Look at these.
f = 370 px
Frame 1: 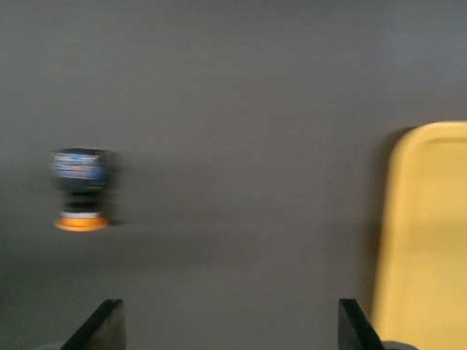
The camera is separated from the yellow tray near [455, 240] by 37 cm.
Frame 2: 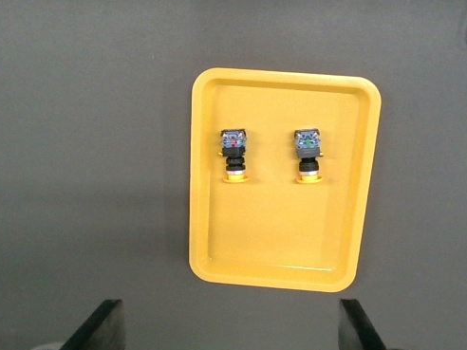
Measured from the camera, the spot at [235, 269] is 60 cm away.
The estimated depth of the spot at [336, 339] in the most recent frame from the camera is 62 cm.
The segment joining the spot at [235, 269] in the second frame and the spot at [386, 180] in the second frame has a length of 28 cm.
